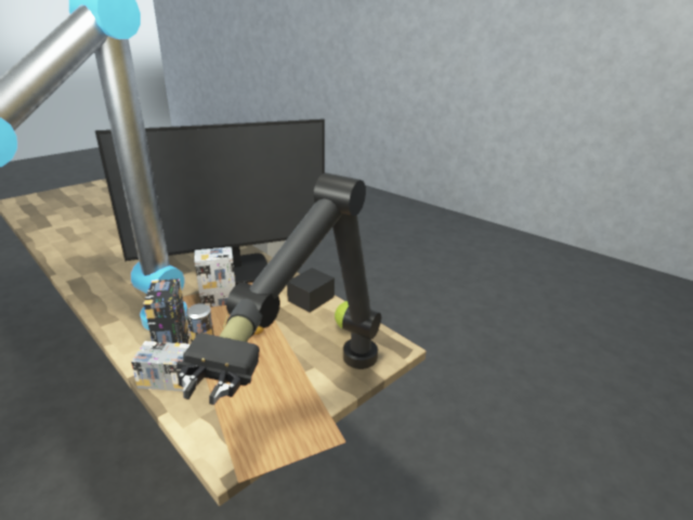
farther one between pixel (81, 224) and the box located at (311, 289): pixel (81, 224)
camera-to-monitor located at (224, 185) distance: 1.33 meters
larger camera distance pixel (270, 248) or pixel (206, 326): pixel (270, 248)
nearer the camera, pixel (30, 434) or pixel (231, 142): pixel (231, 142)
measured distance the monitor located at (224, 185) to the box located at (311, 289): 0.39 meters
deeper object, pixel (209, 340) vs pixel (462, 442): pixel (462, 442)
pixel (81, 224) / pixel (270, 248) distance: 0.92 meters
